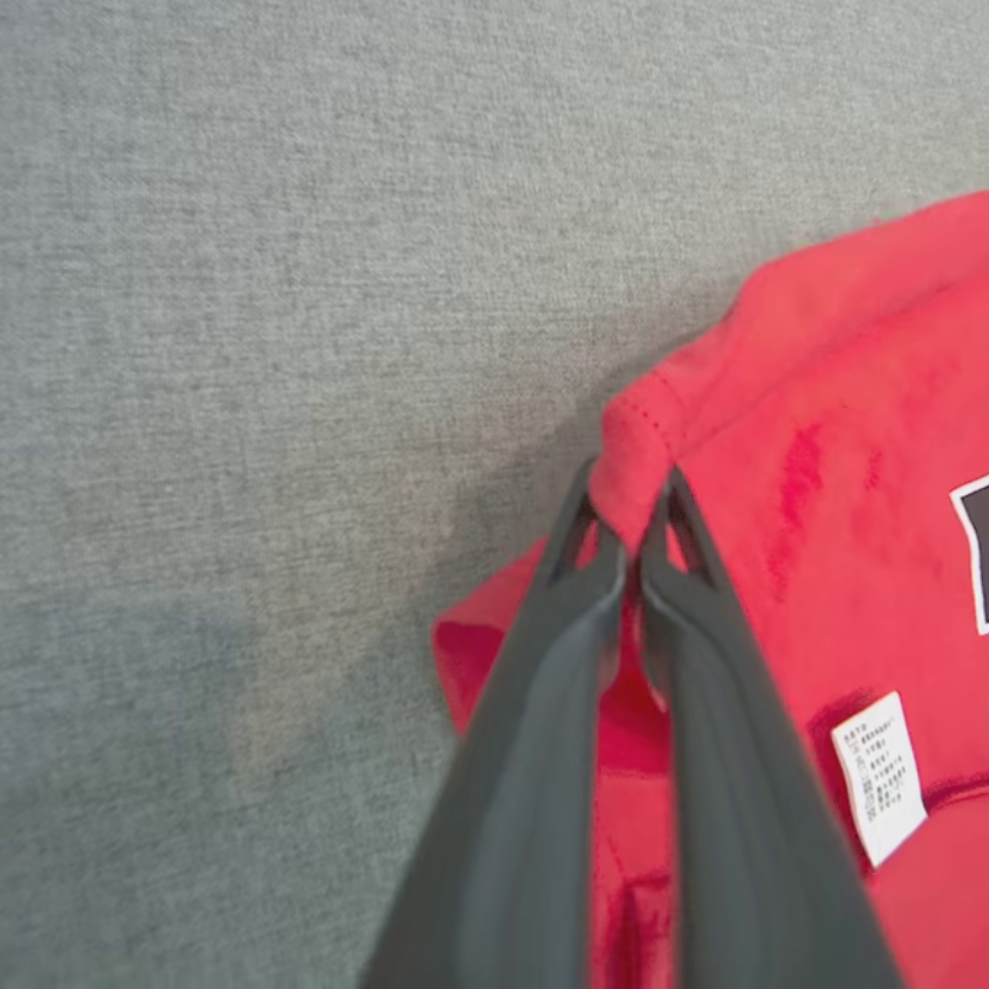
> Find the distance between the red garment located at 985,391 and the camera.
approximately 0.215 m
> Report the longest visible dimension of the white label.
approximately 0.033 m
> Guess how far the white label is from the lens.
approximately 0.168 m
